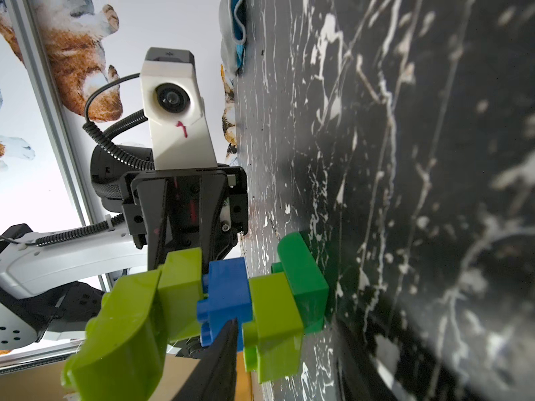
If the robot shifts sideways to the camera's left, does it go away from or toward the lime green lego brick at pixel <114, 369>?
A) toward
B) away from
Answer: A)
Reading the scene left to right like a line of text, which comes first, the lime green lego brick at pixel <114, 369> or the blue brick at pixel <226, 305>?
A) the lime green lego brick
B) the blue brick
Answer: A)
